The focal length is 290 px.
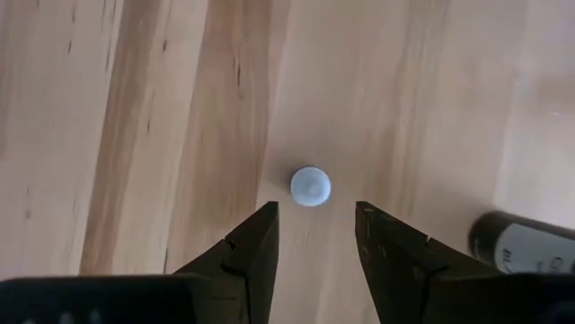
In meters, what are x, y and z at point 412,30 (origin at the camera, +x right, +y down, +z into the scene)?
(0.069, -0.075, 0.164)

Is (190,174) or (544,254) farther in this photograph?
(190,174)

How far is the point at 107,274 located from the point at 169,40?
132 millimetres

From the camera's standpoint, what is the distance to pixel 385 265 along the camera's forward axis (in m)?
0.077

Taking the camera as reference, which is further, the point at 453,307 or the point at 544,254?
the point at 544,254

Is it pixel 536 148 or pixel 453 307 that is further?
pixel 536 148

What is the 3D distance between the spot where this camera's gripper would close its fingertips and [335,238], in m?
0.062

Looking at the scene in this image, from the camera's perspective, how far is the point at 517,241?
13.6 cm

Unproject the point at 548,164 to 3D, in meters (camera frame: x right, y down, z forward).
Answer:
(0.152, 0.001, 0.170)

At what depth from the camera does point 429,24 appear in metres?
0.164

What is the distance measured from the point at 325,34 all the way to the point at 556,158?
0.505ft

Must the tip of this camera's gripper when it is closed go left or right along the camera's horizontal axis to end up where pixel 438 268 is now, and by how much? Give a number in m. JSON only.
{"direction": "right", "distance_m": 0.020}

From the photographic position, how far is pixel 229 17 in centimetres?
15.8

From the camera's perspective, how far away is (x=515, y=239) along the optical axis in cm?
13.7

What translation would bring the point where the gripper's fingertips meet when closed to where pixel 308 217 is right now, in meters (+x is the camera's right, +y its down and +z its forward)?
(-0.001, 0.012, 0.054)

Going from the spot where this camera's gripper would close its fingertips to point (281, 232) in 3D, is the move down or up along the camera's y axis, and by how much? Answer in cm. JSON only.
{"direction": "down", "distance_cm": 2.0}

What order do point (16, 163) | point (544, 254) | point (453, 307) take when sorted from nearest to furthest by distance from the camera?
point (453, 307), point (544, 254), point (16, 163)

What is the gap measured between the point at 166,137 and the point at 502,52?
0.197 metres

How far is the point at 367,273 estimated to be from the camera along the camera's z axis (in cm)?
9.2

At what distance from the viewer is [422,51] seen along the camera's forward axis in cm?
16.4

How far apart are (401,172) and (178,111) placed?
12.9cm

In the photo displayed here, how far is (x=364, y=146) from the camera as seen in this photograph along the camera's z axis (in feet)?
0.538

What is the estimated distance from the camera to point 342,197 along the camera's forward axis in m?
0.164

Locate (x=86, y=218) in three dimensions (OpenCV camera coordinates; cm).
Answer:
(-11.1, 3.0, 15.6)

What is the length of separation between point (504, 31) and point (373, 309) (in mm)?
177

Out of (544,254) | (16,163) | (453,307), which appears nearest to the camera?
(453,307)

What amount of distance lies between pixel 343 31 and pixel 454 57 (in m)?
0.066
